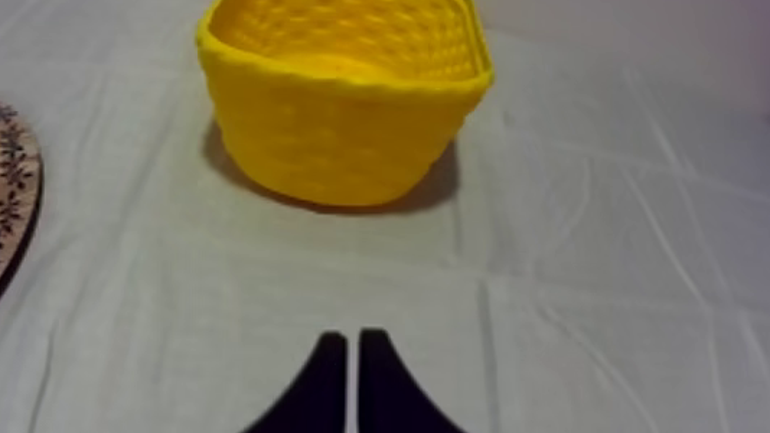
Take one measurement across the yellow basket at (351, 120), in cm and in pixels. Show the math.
Real size: about 16.0 cm
Opposite edges: (209, 89), (486, 89)
Apparent size = 486 - 209 = 277 px
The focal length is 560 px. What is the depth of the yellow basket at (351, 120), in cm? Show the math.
Distance = focal length * real size / apparent size = 560 * 16.0 / 277 = 32.3 cm
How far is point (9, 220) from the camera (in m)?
0.294
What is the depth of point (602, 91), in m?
0.567
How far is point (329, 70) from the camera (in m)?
0.474
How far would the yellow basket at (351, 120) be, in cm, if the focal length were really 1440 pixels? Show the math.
Distance = focal length * real size / apparent size = 1440 * 16.0 / 277 = 83.2 cm
